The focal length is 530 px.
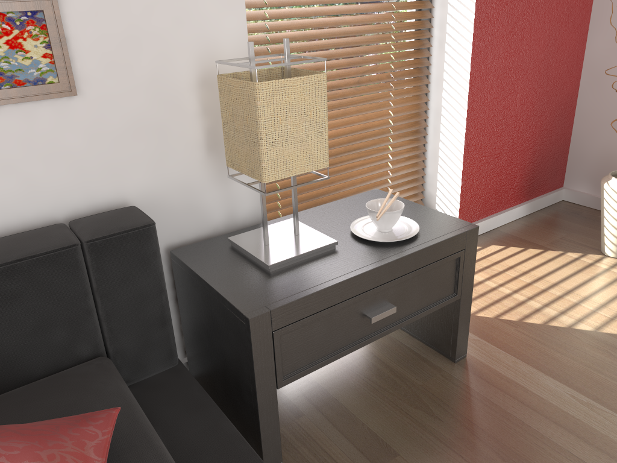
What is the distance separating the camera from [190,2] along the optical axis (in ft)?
4.04

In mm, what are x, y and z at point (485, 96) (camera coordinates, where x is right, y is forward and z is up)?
(699, 2113, 533)

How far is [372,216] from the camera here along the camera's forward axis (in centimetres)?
136

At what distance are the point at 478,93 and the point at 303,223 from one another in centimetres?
108

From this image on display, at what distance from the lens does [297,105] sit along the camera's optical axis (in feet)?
3.71

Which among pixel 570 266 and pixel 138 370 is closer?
pixel 138 370

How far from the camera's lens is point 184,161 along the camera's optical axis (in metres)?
1.34

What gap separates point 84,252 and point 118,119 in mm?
324

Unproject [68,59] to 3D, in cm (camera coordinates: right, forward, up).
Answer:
(-50, 111, 36)

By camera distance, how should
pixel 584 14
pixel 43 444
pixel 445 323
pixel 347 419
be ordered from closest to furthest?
1. pixel 43 444
2. pixel 347 419
3. pixel 445 323
4. pixel 584 14

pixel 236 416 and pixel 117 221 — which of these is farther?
pixel 236 416

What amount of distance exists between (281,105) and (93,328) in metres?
0.62

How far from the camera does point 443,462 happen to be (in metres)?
1.23

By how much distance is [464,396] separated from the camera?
1.43 meters

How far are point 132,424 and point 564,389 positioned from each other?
112 centimetres

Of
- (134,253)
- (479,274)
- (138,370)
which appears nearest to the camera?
(134,253)

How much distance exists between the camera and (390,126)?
2.09m

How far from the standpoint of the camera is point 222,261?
4.19ft

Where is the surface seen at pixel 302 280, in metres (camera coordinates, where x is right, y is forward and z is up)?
(-0.01, 1.18, -0.11)

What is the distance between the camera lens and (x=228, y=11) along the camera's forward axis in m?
1.29

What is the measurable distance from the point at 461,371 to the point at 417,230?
456mm

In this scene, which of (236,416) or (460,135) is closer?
(236,416)

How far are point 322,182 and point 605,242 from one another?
115 cm
